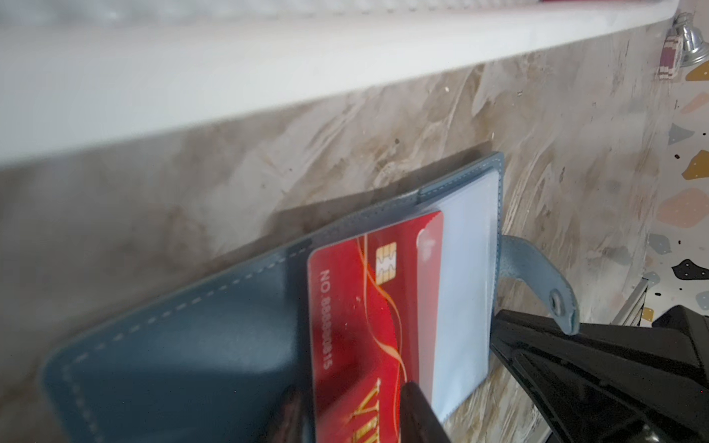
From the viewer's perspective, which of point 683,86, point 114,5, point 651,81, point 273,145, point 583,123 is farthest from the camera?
point 683,86

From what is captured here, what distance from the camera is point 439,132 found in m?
0.12

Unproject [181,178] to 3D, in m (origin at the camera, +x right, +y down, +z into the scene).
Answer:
(-0.036, -0.008, 0.070)

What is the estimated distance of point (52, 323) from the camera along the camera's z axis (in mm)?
61

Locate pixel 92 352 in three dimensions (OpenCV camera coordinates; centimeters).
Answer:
(-4.9, 2.3, 6.3)

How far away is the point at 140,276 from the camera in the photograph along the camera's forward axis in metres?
0.07

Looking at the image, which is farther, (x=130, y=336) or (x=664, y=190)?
(x=664, y=190)

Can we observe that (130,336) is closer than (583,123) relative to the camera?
Yes

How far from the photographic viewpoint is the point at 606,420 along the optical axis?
15.7cm

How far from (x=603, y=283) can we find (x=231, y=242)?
1.311ft

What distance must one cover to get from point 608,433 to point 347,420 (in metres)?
0.13

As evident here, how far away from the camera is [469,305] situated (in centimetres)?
14.6

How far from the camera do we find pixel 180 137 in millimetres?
68

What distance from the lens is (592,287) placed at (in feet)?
1.06

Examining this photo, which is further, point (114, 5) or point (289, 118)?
point (289, 118)

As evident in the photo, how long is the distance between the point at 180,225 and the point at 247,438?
2.11 inches

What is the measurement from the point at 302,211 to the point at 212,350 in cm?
3.8

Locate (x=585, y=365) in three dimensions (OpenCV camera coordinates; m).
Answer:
(0.100, 0.058, 0.148)

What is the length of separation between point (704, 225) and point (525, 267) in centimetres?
56.7

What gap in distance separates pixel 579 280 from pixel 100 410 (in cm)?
32.8

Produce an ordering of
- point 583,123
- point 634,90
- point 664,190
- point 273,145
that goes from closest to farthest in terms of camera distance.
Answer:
point 273,145, point 583,123, point 634,90, point 664,190

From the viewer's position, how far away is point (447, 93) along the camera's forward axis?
0.12 metres

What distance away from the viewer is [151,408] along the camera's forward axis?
0.232 ft
